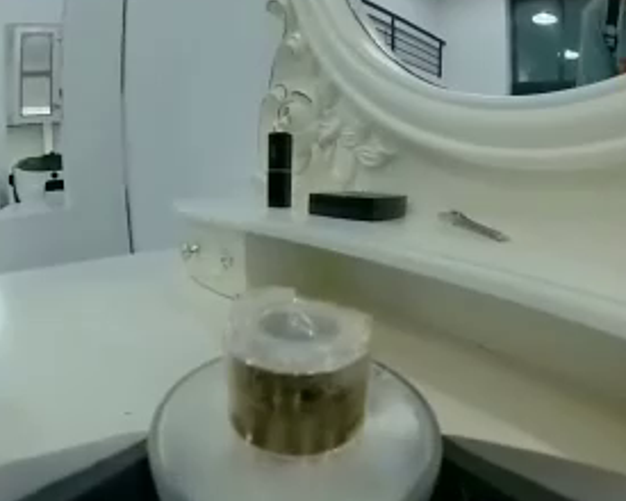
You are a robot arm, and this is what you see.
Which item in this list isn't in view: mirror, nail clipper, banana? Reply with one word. Banana
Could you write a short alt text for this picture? A white vanity table with an ornate framed mirror and a few small items on its shelf.
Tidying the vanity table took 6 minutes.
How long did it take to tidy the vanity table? 6 minutes
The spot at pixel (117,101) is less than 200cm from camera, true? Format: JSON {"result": true}
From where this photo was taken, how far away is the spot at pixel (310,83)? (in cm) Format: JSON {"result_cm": 36.2}
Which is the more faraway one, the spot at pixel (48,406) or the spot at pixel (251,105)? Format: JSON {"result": "spot at pixel (251,105)"}
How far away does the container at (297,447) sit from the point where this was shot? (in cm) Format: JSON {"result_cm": 7.4}
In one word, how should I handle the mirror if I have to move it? Carefully
